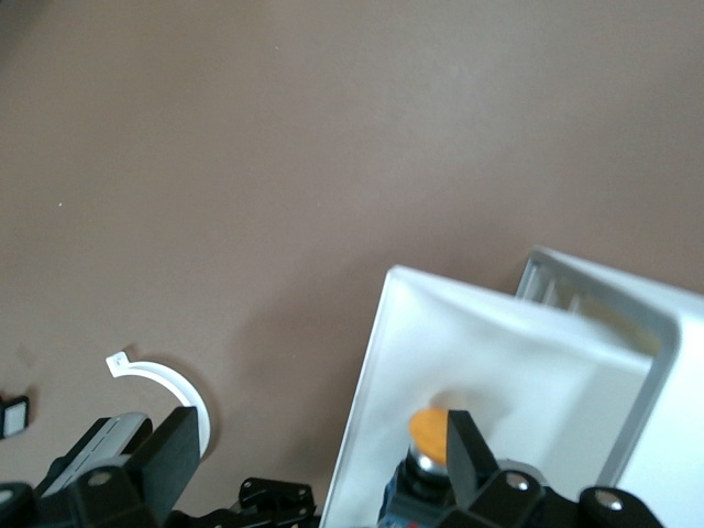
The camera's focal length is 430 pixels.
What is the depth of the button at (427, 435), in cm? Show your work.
Actual size ≈ 2.8 cm
Opposite edges: (427, 408), (427, 457)
Size in the image = 457 - 408 = 49 px
Depth = focal length × actual size / size in the image = 430 × 2.8 / 49 = 24.6 cm
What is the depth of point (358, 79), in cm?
43.3
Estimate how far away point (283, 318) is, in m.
0.492
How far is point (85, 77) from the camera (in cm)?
48.7
